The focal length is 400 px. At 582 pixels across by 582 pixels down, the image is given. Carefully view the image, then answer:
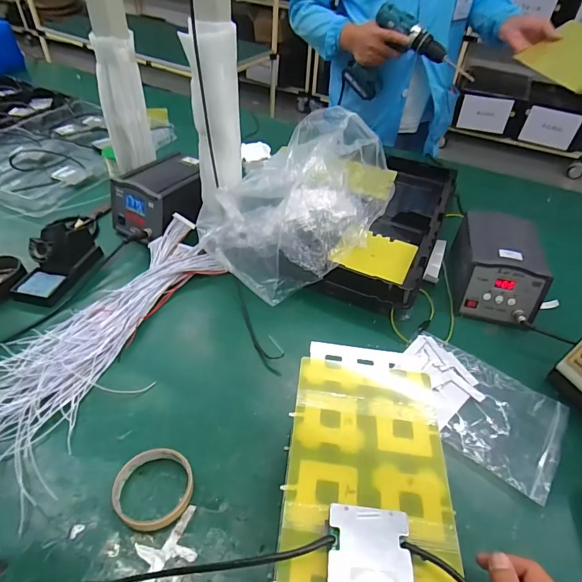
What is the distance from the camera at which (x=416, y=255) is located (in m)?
0.697

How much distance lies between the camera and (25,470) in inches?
17.85

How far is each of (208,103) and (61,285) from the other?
37.6cm

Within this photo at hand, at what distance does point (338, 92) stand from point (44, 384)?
3.259ft

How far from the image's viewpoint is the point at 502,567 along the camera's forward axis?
1.144ft

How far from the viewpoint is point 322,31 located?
1051mm

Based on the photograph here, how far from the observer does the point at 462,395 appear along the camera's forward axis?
22.22 inches

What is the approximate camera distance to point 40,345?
0.565 m

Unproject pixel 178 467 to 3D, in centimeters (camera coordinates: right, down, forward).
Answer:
(-13.3, 20.9, 47.1)

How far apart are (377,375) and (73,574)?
36.0 cm

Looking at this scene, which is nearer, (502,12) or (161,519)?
(161,519)

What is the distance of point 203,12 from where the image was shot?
556 millimetres

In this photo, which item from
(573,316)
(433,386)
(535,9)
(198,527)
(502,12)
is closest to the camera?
(198,527)

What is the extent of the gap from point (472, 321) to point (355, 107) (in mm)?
707

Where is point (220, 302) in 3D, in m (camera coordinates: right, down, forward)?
(-0.125, 0.021, 0.718)

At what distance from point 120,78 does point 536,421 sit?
83.3 centimetres

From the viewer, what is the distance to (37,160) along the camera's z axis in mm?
979

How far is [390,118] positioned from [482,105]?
1.553 metres

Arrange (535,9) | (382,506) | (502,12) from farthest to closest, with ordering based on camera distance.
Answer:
(535,9), (502,12), (382,506)

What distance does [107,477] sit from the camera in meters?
0.454

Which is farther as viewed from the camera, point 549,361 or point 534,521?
point 549,361

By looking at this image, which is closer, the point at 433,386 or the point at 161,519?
the point at 161,519

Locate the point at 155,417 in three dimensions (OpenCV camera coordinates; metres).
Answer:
(-0.176, 0.165, 0.521)
